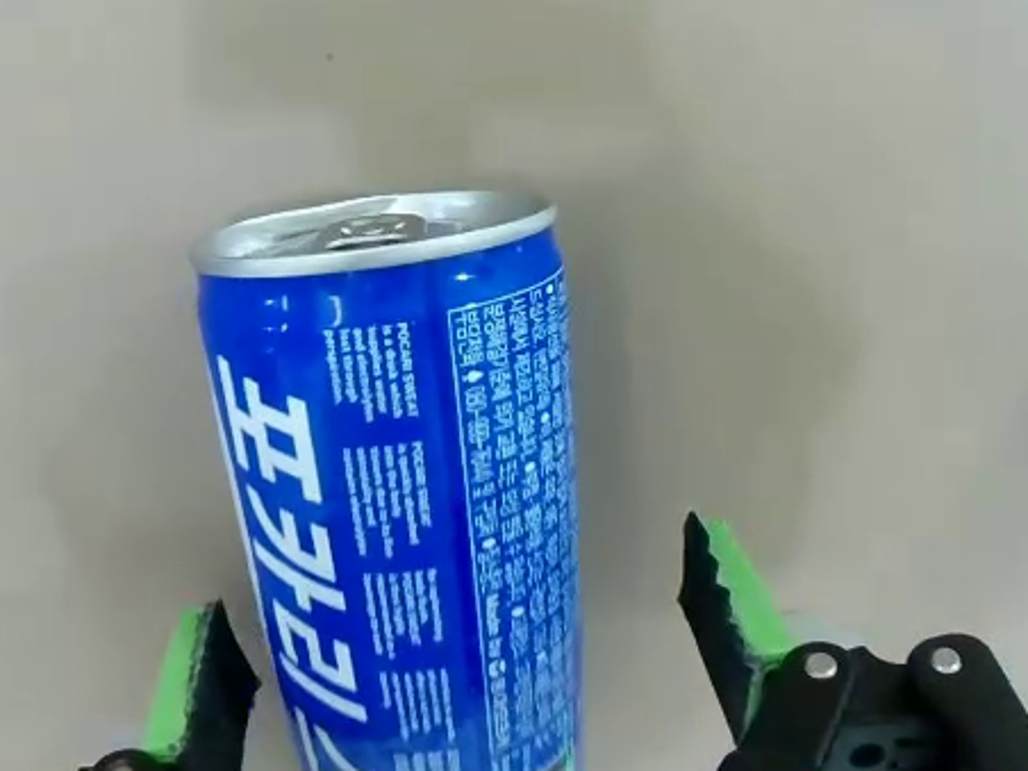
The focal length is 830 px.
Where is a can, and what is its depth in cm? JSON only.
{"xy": [399, 537], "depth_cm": 10.0}
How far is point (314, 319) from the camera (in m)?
0.093
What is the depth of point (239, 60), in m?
0.129
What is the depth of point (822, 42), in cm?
13.7
